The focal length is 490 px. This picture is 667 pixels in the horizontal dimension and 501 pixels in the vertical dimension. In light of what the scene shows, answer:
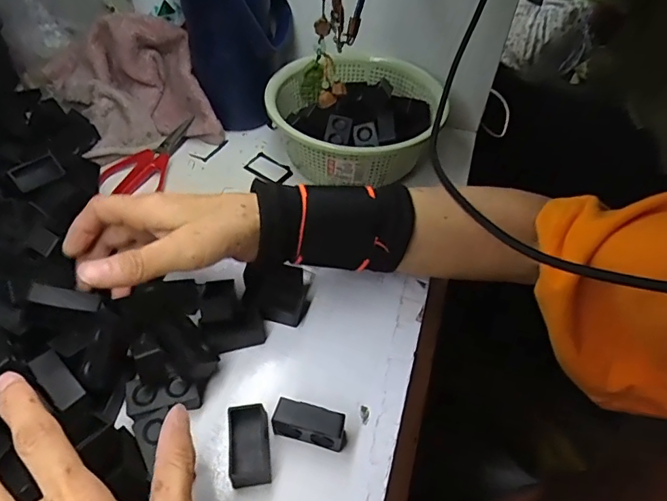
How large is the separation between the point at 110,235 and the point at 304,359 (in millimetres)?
160

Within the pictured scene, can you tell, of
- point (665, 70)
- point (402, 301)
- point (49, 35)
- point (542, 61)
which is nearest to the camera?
point (402, 301)

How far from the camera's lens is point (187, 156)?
530 millimetres

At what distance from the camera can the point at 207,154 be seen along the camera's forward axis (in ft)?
1.757

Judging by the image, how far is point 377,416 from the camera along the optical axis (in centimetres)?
31.2

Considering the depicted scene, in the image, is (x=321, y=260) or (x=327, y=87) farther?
(x=327, y=87)

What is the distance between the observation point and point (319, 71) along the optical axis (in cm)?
38.5

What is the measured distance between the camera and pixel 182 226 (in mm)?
288

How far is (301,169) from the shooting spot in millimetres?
511

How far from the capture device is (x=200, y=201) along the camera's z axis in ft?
0.998

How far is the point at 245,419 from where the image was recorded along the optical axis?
29.4 cm

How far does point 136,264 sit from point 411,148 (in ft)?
0.889

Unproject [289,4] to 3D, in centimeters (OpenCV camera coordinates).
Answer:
(-4.8, -27.2, 53.8)

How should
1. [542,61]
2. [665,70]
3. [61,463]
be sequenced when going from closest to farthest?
[61,463], [542,61], [665,70]

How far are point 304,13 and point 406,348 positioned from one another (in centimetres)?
37.4

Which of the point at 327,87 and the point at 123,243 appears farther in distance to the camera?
the point at 327,87

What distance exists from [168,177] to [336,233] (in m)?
0.262

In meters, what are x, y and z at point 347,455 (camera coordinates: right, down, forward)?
(0.008, 0.124, 0.297)

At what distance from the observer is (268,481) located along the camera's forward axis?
0.922 feet

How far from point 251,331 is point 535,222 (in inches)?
8.23

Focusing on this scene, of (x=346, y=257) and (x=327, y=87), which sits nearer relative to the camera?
(x=346, y=257)

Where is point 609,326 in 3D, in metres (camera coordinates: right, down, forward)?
(0.171, 0.047, 0.310)

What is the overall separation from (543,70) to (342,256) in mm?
549
